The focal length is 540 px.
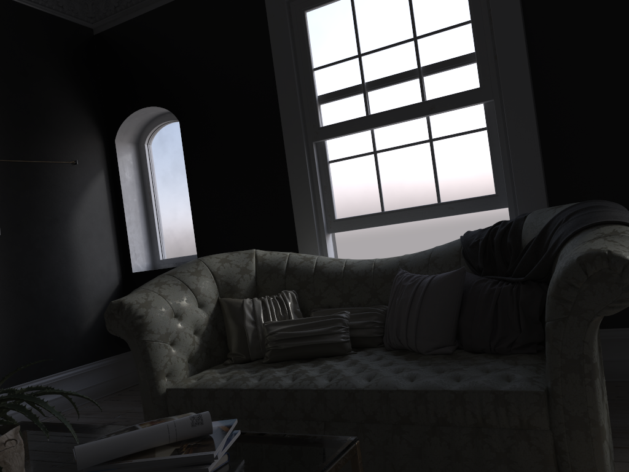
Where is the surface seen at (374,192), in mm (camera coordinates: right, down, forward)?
(452, -413, 4107)

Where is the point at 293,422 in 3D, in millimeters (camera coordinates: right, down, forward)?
(-104, 857, 2660)

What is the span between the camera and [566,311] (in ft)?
6.70

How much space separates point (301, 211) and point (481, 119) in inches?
58.3

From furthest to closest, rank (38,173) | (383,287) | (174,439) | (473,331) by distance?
1. (38,173)
2. (383,287)
3. (473,331)
4. (174,439)

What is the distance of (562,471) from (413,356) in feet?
3.07

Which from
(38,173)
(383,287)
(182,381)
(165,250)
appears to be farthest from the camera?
(165,250)

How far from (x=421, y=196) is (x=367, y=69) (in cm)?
102

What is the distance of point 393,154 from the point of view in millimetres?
4022

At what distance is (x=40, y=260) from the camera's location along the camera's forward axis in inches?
181

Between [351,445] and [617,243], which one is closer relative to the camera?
[351,445]

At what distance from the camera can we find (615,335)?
11.3ft

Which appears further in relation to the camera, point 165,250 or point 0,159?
point 165,250

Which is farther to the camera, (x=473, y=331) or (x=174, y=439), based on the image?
(x=473, y=331)

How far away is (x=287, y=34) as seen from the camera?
424cm

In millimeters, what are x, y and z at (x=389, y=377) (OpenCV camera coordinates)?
(344, 603, 2511)

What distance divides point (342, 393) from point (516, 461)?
78 centimetres

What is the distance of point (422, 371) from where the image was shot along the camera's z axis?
2522mm

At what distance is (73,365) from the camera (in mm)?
4746

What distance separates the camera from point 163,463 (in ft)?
4.20

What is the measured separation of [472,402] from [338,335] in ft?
3.39

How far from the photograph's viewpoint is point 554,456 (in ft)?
6.93

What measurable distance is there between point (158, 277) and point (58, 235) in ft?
5.87
